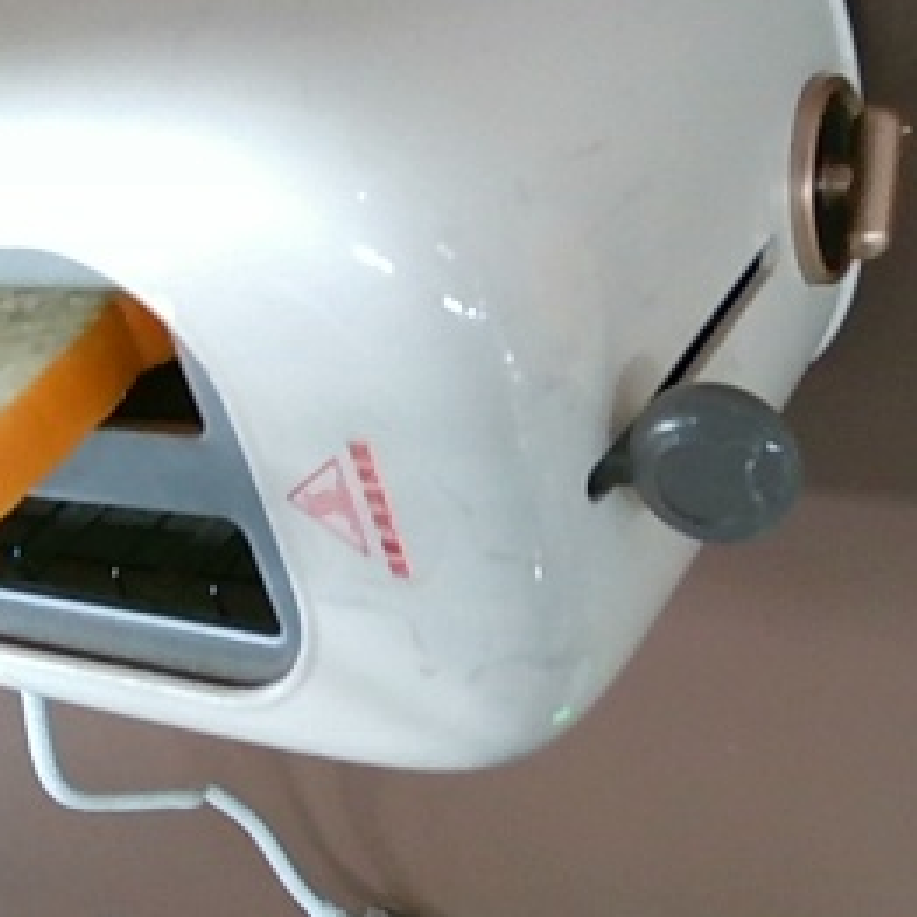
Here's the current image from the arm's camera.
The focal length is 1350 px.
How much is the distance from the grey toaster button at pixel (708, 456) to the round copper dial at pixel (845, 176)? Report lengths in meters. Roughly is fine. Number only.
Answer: 0.10
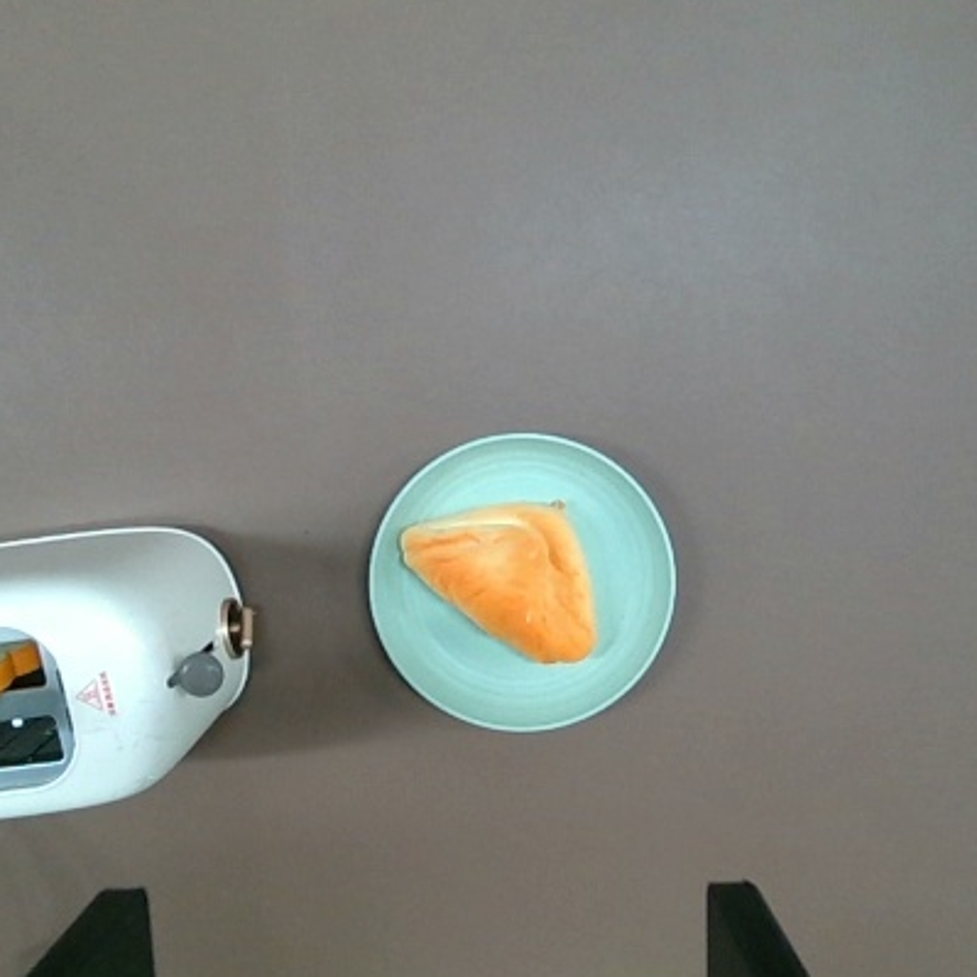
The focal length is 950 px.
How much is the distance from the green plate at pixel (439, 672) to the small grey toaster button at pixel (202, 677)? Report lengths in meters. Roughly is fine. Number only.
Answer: 0.18
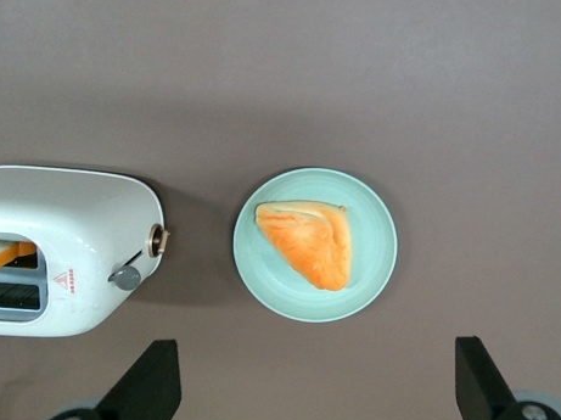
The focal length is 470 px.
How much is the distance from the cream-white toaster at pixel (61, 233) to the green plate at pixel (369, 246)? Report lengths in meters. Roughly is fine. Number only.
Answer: 0.33
